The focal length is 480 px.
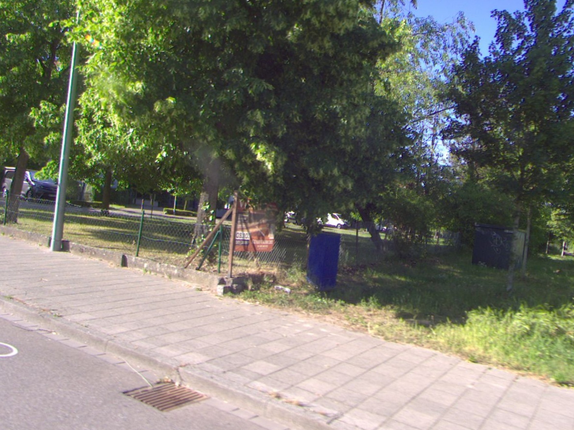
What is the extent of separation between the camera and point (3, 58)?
1134cm

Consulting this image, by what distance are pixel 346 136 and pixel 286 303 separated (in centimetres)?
272

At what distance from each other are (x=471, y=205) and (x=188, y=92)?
842 inches

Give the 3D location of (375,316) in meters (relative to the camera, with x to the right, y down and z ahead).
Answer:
(1.34, 1.48, 7.16)

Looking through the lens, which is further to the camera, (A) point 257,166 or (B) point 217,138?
(A) point 257,166

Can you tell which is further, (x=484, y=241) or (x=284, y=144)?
(x=484, y=241)

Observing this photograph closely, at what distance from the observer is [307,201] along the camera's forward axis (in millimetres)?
8177

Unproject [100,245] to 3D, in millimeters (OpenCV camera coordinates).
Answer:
(-4072, 652, 10860)

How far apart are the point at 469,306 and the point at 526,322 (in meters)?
1.97

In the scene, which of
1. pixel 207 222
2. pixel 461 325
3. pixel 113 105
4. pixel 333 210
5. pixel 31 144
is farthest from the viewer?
pixel 31 144

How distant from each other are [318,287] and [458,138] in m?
4.75

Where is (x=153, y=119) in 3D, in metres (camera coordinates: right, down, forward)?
(-1.92, -1.33, 7.18)

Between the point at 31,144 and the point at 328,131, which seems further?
the point at 31,144

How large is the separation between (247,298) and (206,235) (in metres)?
1.98

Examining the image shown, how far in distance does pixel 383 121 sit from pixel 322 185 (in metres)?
2.01

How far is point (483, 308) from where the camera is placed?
23.7 ft

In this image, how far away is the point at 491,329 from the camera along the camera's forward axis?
5921mm

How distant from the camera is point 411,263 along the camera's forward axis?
15508 mm

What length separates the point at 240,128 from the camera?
289 inches

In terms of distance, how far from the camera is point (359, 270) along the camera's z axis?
11765mm

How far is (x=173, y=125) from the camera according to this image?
7399 millimetres

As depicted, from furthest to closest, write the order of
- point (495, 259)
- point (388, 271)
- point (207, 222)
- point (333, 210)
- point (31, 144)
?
1. point (495, 259)
2. point (388, 271)
3. point (31, 144)
4. point (207, 222)
5. point (333, 210)

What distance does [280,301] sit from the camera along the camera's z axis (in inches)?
288
